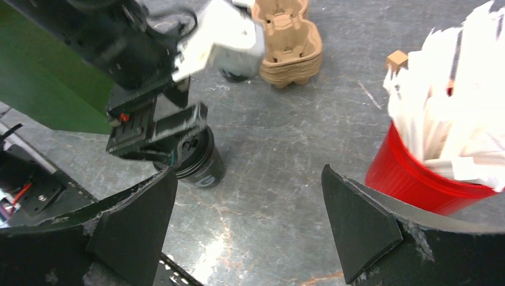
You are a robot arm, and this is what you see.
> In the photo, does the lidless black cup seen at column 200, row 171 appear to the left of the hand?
yes
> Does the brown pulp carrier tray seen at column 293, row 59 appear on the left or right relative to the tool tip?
Confirmed: right.
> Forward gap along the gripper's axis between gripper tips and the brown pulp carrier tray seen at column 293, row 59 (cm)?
27.3 centimeters ahead.
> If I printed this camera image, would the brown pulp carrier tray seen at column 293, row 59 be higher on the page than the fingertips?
Yes.
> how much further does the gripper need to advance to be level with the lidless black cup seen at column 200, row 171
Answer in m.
It's 0.103 meters.
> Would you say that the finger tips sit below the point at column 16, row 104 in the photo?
Yes.
